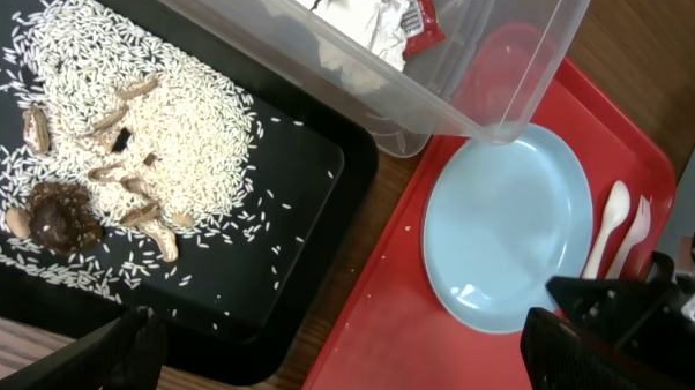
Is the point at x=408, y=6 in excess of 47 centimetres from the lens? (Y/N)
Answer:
N.
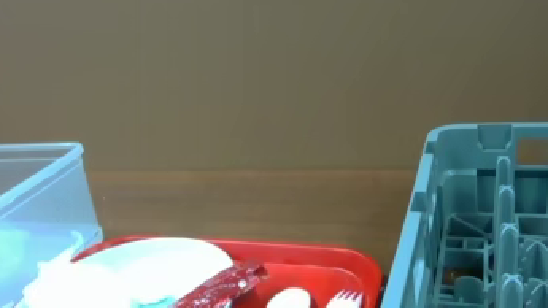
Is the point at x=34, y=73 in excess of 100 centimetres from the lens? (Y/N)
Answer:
N.
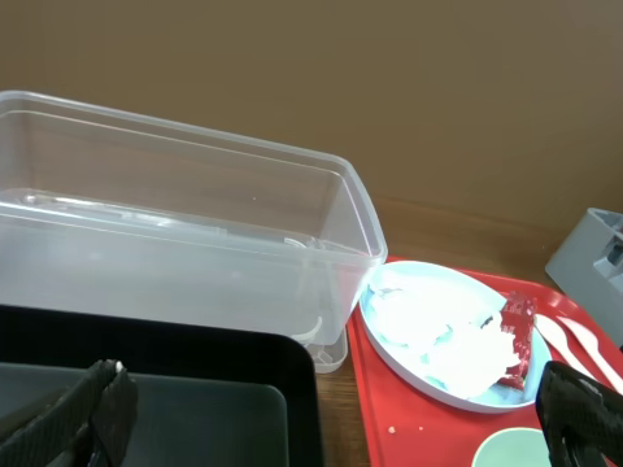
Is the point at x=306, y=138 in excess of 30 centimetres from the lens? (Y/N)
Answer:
Y.
